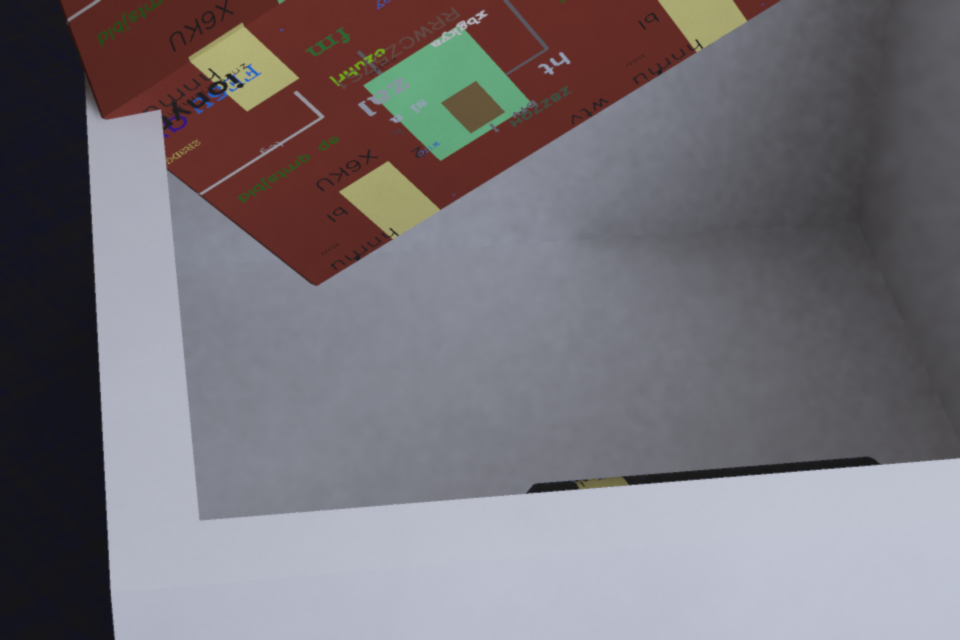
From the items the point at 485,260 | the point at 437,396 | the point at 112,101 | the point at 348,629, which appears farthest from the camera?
the point at 485,260

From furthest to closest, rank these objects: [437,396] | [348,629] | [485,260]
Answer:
[485,260], [437,396], [348,629]

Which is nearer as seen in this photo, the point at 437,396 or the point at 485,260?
the point at 437,396

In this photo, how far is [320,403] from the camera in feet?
2.38

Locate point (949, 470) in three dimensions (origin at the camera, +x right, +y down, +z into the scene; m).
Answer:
(0.075, 0.024, 0.384)

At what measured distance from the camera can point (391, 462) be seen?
0.71 m

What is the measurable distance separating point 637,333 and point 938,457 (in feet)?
0.34

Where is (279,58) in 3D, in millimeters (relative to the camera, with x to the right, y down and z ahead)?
(-38, -49, 458)

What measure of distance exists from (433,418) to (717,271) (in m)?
0.12

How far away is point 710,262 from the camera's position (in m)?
0.79

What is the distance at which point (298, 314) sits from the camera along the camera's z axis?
0.76 meters

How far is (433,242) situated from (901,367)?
0.16 metres

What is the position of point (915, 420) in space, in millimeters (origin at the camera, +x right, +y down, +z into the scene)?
(131, 30, 729)

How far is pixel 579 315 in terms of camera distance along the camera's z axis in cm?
76.4

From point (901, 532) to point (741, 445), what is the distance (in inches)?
13.49

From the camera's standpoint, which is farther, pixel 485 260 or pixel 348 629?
pixel 485 260

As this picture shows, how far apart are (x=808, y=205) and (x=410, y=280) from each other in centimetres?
13.6

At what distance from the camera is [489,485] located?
700 mm

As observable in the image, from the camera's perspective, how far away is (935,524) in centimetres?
37.5

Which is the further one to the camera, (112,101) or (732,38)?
(732,38)

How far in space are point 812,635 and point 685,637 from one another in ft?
0.07

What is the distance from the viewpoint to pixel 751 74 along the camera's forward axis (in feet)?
2.51

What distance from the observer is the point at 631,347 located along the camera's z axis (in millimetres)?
752
